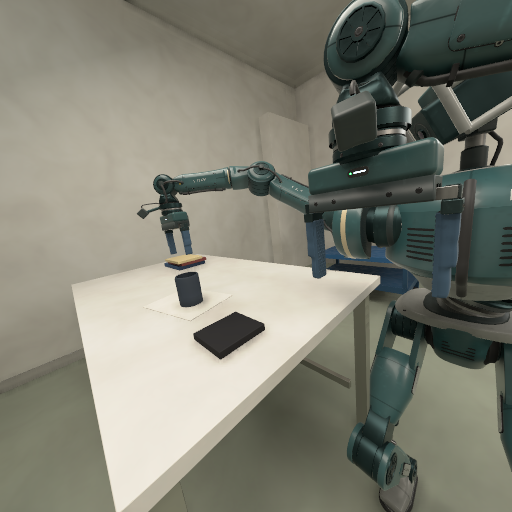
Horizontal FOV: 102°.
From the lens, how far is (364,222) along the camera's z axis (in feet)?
1.65

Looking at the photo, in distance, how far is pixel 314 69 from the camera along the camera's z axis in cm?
322.9

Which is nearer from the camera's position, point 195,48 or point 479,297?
point 479,297

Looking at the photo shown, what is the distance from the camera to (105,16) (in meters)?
1.84

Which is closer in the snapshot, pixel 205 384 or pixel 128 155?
pixel 205 384

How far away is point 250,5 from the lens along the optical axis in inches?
83.22

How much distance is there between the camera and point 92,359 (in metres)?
0.54

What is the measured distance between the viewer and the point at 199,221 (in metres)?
2.59

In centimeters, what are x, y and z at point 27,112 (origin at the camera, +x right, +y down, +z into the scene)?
(-173.7, -109.1, 156.0)

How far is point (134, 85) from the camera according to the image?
2.02 meters

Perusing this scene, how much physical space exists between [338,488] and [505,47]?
4.134ft

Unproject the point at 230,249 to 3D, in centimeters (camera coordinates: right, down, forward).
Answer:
(-36.6, -9.3, 294.4)

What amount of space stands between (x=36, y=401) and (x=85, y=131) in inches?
84.15

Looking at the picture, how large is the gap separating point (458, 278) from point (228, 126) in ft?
10.20

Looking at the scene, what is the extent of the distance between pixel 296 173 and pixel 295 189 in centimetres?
320.7

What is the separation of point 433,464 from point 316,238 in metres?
1.25

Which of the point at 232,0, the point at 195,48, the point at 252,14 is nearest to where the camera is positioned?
the point at 232,0

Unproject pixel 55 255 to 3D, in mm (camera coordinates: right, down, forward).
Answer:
(-1675, -4, 1715)

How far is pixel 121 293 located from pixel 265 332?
0.88 meters

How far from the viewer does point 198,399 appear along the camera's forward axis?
1.231 feet

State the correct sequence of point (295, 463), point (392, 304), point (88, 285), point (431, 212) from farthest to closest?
point (88, 285)
point (295, 463)
point (392, 304)
point (431, 212)

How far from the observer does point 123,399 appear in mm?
396
